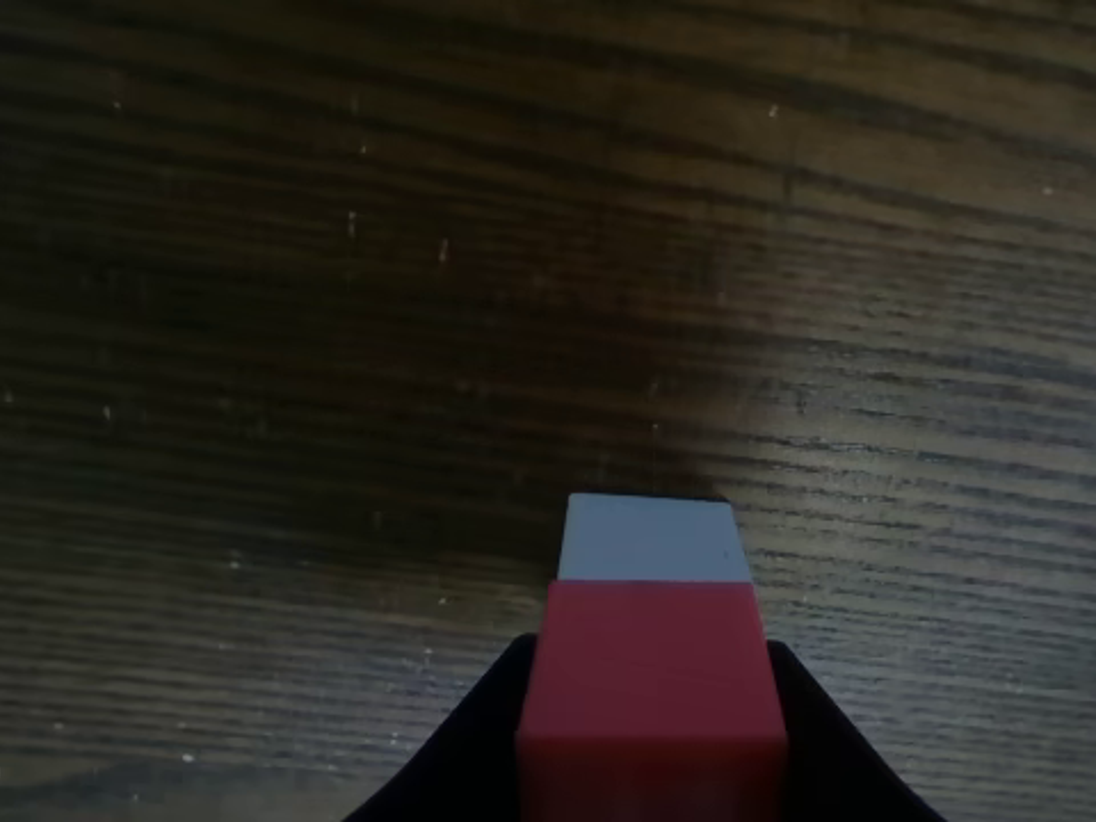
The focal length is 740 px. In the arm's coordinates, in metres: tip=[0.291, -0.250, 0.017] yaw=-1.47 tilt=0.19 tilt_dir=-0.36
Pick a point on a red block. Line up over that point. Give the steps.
Red block: pixel (656, 663)
Spot straight below the gripper: (634, 578)
Error right in the image ≈ -0.001 m
Error up in the image ≈ 0.013 m (measured in the arm's xy plane; from this camera angle, the point appears below the landing spot)
Image right, in the arm's axes = (cos(yaw), sin(yaw)) = (cos(-1.47), sin(-1.47)) = (0.101, -0.995)
Image up, in the arm's axes = (-sin(yaw), cos(yaw)) = (0.995, 0.101)
Move = error right * image right + error up * image up = -0.001 * (0.101, -0.995) + 0.013 * (0.995, 0.101) = (0.013, 0.002) m
New position = tip + move = (0.291, -0.250) + (0.013, 0.002) = (0.304, -0.248) m
Distance to move = sqrt(0.013^2 + 0.002^2) = 0.013 m
Lined up already (within 0.02 m)? 0.013 < 0.02, so yes
